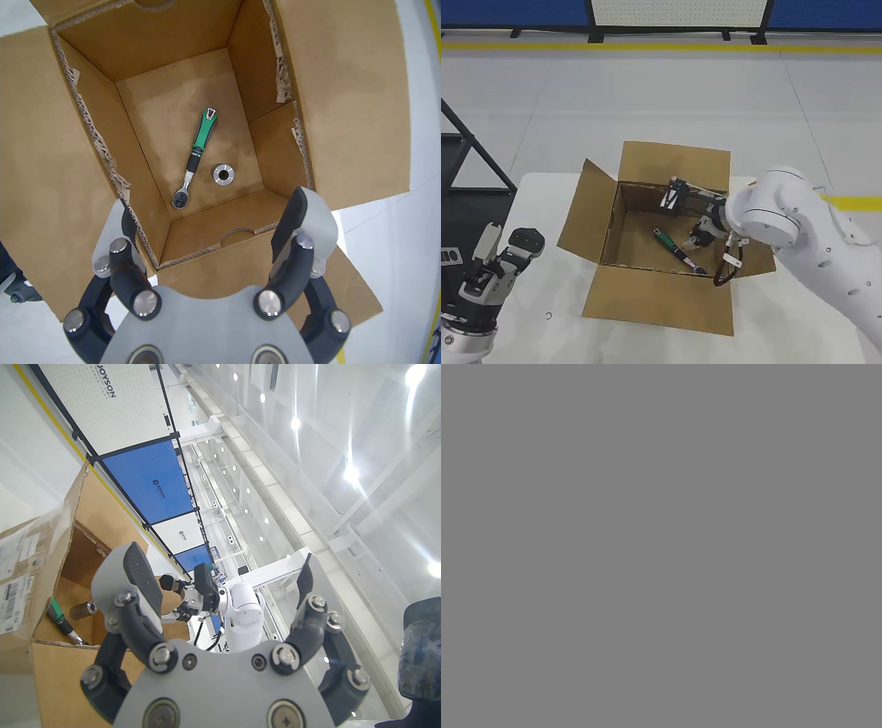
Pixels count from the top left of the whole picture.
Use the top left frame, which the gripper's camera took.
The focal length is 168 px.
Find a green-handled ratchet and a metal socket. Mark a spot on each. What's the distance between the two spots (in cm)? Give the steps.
Green-handled ratchet: pixel (194, 158), depth ~ 32.2 cm
Metal socket: pixel (222, 173), depth ~ 31.3 cm
Offset across the image ~ 6.1 cm
Depth offset = 32.2 - 31.3 = 0.9 cm
Distance = sqrt(offset across the image**2 + depth offset**2) = sqrt(6.1**2 + 0.9**2) = 6.2 cm
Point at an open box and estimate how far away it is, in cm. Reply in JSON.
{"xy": [172, 69], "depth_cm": 30.4}
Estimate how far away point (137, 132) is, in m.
0.318
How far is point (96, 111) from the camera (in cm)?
19.4
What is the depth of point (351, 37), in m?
0.157
